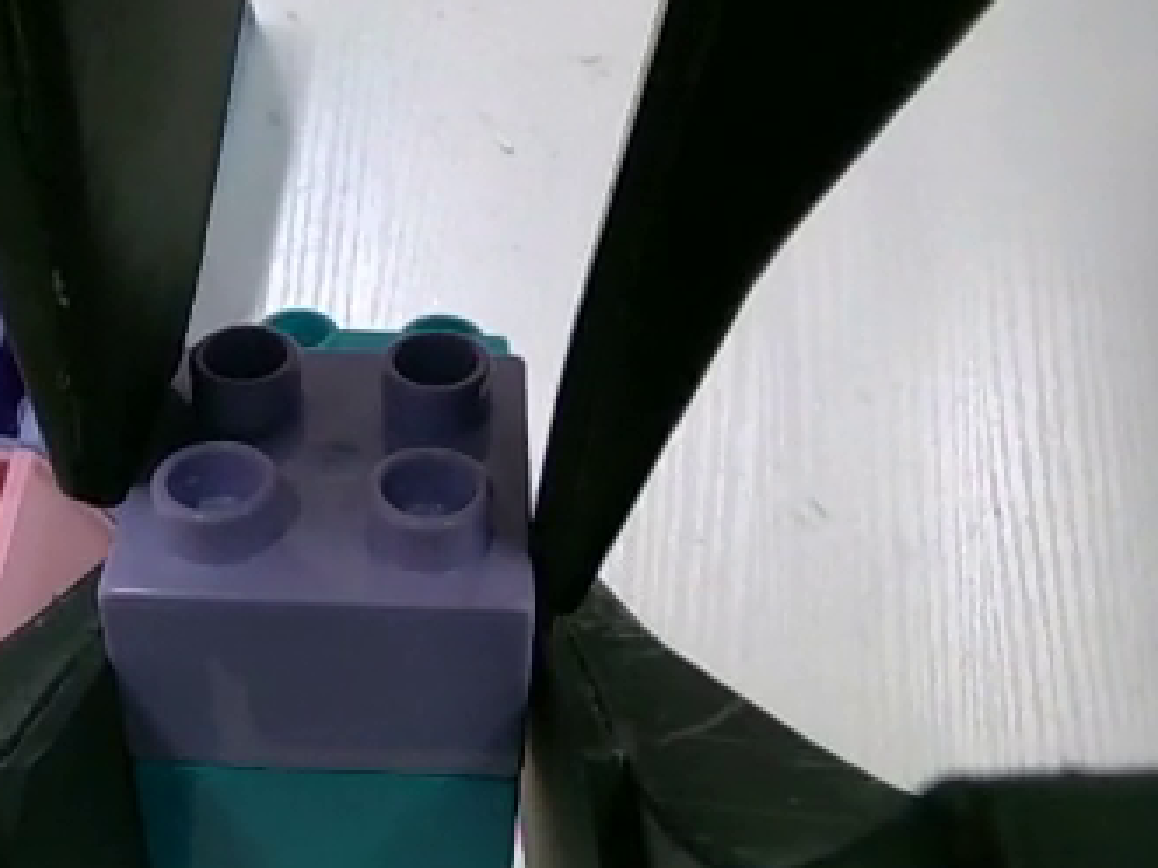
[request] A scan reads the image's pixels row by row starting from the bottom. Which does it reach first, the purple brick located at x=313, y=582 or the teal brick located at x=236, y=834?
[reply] The teal brick.
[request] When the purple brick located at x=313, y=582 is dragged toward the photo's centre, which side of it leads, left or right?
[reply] Right.
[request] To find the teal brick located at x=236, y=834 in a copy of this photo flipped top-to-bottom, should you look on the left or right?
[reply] Left.
